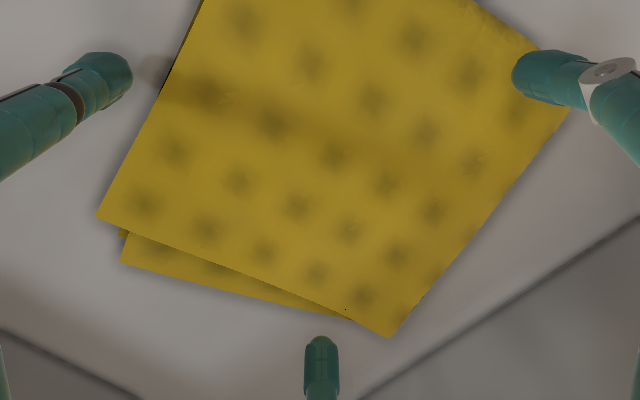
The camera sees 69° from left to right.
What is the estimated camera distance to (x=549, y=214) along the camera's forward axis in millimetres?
246

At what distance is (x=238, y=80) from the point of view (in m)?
0.174

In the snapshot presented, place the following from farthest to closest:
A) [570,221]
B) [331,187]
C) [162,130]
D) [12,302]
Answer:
[570,221] > [12,302] > [331,187] > [162,130]

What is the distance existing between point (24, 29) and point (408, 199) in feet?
0.535

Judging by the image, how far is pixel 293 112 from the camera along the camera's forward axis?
184 millimetres

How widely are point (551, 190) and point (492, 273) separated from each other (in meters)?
0.056

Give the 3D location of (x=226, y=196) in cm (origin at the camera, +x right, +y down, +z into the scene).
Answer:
(-3.9, -0.1, 19.8)

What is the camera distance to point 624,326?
0.226 meters

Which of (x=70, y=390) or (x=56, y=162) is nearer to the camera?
(x=56, y=162)

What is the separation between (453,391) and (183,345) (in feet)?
0.496

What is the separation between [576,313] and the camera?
0.803 feet

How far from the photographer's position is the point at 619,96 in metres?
0.106

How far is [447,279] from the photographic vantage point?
10.19 inches

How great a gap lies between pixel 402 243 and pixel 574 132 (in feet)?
0.316

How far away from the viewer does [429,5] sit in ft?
0.553

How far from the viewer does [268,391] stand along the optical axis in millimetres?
285

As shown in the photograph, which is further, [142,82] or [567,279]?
[567,279]

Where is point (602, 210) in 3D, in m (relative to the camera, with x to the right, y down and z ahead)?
(0.150, 0.006, 0.250)

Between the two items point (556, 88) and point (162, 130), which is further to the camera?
point (162, 130)

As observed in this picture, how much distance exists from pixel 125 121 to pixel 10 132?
95 mm

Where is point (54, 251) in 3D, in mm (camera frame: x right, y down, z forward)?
(-120, 23, 213)

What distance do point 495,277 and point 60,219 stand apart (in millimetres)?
222

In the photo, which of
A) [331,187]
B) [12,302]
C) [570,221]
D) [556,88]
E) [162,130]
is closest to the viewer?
[556,88]
